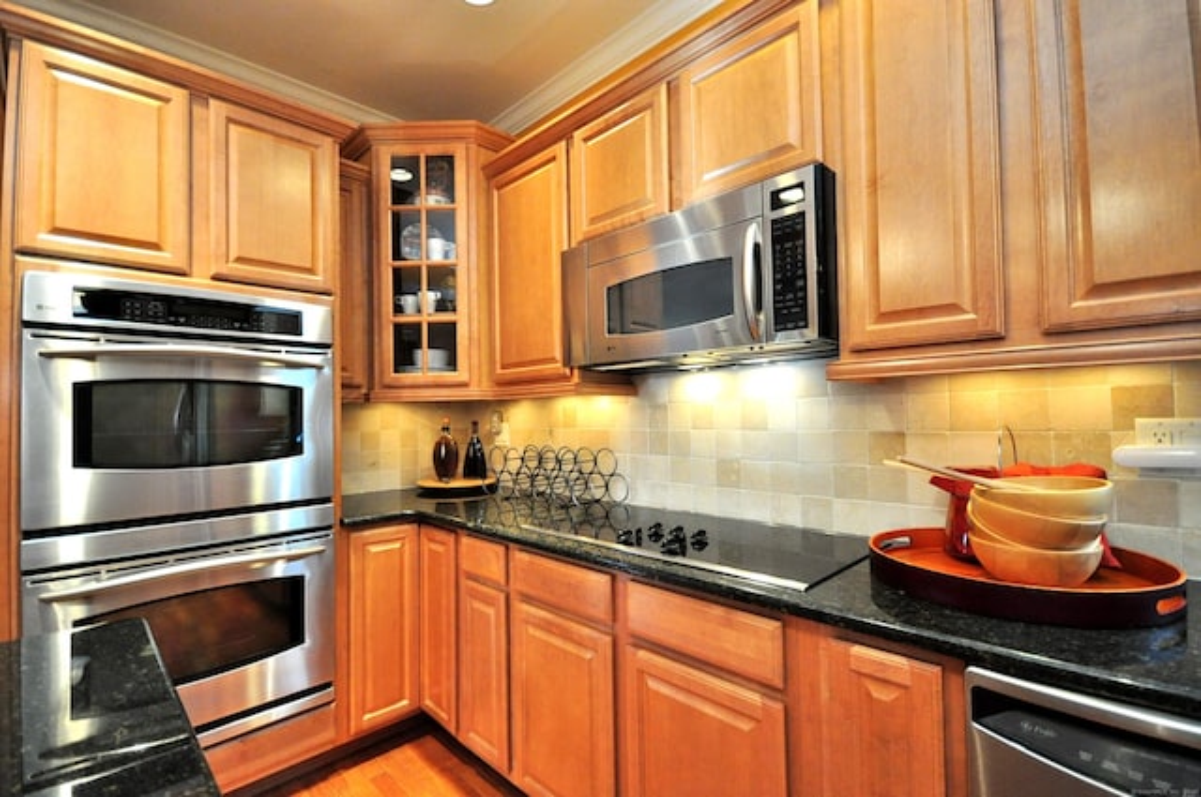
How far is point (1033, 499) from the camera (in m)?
1.007
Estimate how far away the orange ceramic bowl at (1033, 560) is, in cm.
102.4
